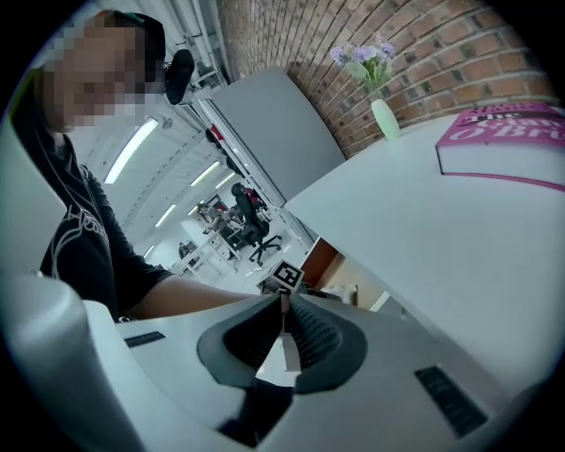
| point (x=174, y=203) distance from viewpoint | 3.42m |
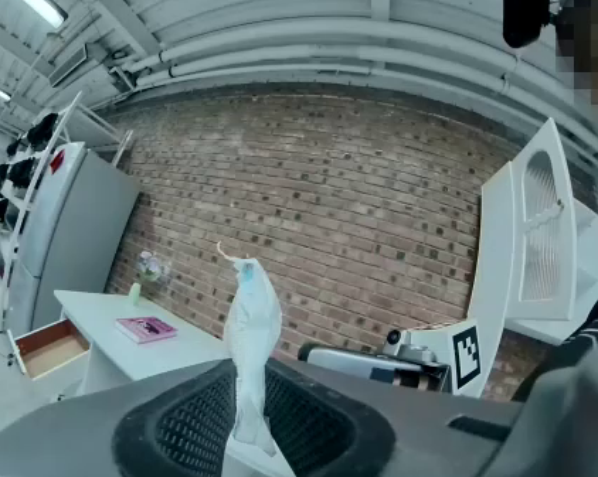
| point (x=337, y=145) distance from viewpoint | 1.29m |
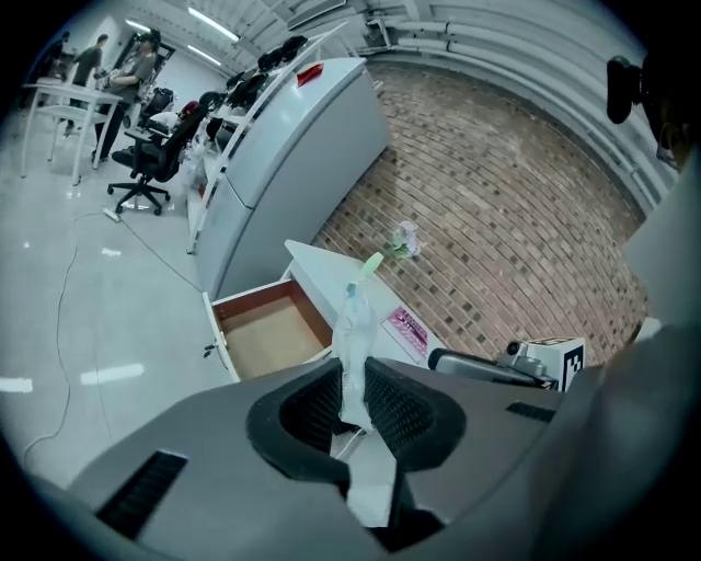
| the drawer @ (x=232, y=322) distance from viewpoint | 0.50m |
